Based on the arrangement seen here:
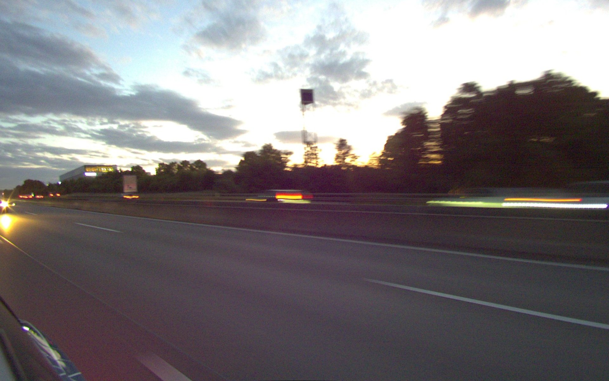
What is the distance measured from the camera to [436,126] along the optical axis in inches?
1243

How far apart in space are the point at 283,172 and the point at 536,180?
3816 cm

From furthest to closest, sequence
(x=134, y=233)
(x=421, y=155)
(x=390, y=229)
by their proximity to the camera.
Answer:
1. (x=421, y=155)
2. (x=134, y=233)
3. (x=390, y=229)

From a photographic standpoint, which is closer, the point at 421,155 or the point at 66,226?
the point at 66,226

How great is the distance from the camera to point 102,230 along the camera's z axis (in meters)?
13.7

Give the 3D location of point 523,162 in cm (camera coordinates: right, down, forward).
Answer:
(2042, -238, 2884)

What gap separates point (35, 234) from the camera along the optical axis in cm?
1255

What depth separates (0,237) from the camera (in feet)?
38.6

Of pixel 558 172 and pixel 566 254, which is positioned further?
pixel 558 172

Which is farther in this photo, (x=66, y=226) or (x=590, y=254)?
(x=66, y=226)

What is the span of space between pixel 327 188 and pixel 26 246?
173 feet

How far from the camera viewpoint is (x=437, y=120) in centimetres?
3241

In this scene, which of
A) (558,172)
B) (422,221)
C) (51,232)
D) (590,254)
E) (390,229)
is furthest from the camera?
(558,172)

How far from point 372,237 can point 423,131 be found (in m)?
26.4

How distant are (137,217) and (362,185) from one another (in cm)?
2600

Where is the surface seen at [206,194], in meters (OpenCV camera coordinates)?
(-18.61, 0.97, 63.24)

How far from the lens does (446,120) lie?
31.9 metres

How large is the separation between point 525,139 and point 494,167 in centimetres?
336

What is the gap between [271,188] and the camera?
55509 mm

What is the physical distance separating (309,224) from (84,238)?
793 centimetres

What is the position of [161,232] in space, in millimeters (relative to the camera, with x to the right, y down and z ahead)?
(-5433, 1663, 12475)

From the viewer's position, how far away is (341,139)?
243 ft

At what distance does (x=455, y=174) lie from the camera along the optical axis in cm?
3838
